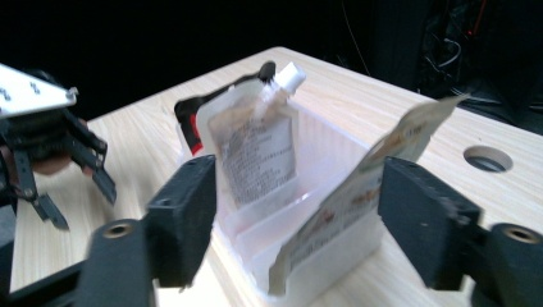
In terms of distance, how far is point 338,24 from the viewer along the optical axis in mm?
1443

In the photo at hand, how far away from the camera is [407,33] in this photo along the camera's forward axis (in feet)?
4.076

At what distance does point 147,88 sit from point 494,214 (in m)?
1.154

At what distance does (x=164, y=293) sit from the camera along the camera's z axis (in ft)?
0.873

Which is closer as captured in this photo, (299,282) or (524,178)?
(299,282)

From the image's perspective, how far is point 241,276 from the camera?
10.53 inches

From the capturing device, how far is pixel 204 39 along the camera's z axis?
3.795 feet

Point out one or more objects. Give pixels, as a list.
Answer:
- green pouch [359, 192]

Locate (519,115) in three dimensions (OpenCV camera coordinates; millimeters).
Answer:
(1154, -176, 1287)

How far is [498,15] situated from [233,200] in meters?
1.520

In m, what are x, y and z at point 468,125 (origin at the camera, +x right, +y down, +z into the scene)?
(0.275, -0.038, 0.387)

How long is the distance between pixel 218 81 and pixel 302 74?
1.460ft

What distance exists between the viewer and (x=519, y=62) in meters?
1.203

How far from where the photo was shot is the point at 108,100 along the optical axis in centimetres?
105.5

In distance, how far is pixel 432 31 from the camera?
1.241m

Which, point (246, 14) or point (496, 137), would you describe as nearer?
point (496, 137)

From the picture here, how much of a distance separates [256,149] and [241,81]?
7.1 centimetres

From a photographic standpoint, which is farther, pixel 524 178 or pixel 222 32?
pixel 222 32
